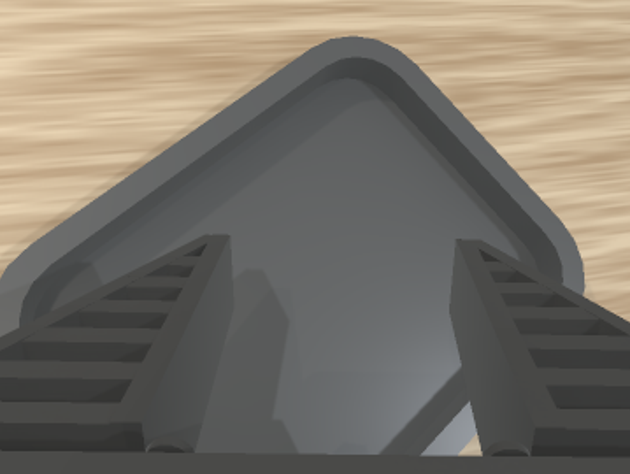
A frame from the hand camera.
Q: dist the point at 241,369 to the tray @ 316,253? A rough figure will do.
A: 0.04 meters
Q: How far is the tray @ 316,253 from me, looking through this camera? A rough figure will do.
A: 0.19 meters
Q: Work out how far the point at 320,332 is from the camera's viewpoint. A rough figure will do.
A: 0.18 meters
